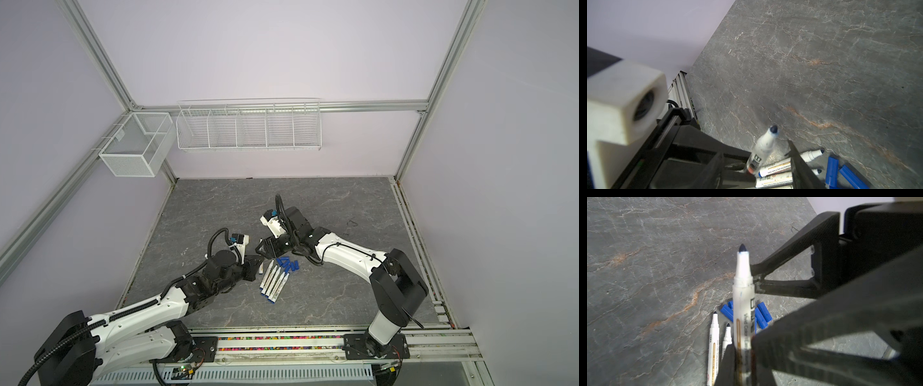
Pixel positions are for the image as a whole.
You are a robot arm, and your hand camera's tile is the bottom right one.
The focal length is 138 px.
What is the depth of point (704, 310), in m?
0.213
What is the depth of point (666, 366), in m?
0.165
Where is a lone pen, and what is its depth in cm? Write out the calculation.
Position in the image: (742, 291)
Edges: (733, 321), (755, 321)
Size in pixels = 755 - 733 = 22 px
Physical size ≈ 1.3 cm
Distance from the camera = focal length · physical size / size in pixels = 138 · 1.3 / 22 = 8.2 cm
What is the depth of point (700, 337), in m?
0.195
